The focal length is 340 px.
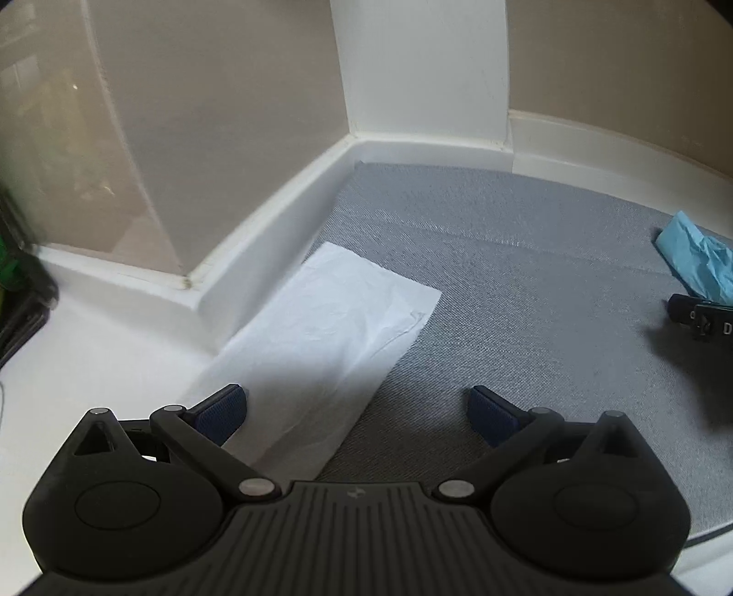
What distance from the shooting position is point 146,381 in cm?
19.7

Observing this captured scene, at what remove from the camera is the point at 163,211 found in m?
0.15

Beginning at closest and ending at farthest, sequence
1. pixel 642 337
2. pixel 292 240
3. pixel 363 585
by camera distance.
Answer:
pixel 363 585, pixel 642 337, pixel 292 240

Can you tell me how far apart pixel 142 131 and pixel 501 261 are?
22.4 cm

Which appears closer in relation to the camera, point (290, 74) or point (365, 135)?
point (290, 74)

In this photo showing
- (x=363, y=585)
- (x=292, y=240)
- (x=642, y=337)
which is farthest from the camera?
(x=292, y=240)

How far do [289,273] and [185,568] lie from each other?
0.21 m

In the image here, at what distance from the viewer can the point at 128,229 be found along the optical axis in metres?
0.16

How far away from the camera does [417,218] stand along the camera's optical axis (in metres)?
0.25

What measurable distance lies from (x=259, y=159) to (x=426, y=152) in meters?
0.16

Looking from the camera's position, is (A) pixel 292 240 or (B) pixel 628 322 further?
(A) pixel 292 240

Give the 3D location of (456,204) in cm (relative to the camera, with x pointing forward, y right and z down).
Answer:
(25.8, 7.6, -8.2)

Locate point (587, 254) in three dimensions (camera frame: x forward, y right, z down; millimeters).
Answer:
(214, 168, -40)

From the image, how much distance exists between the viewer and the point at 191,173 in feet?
0.51

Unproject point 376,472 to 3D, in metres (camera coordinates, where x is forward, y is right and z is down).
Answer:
(0.141, 0.007, 0.073)

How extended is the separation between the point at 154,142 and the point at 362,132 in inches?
8.55

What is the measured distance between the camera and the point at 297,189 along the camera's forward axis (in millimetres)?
235

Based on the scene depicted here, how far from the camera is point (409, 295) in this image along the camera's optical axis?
204mm

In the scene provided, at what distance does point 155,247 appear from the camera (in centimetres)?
16.2

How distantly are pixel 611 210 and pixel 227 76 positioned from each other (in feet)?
1.06

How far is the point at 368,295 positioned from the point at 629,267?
0.20 meters

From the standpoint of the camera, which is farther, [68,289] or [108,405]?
[68,289]

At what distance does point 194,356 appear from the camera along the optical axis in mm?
208
